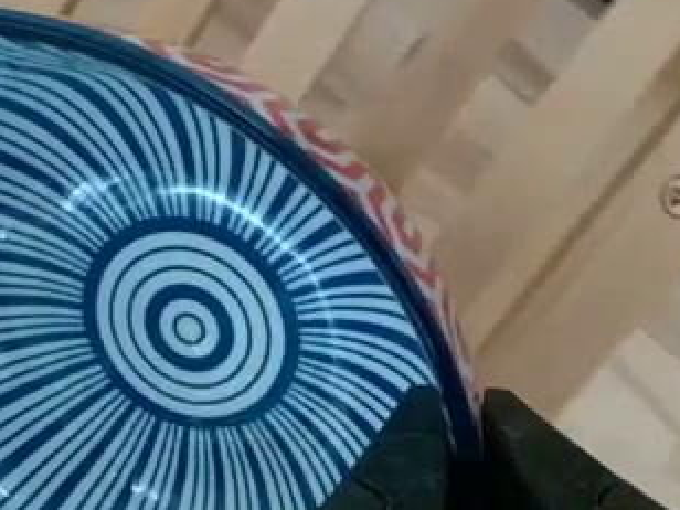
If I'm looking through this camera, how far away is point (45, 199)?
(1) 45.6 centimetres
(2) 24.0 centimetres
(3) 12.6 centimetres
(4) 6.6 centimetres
3
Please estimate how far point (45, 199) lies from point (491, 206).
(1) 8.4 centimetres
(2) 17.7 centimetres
1
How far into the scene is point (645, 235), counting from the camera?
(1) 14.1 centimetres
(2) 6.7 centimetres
1
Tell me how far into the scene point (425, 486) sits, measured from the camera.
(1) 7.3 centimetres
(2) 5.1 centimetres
1
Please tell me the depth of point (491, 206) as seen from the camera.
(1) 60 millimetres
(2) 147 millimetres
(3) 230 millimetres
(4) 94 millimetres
2
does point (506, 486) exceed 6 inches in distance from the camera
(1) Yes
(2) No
2
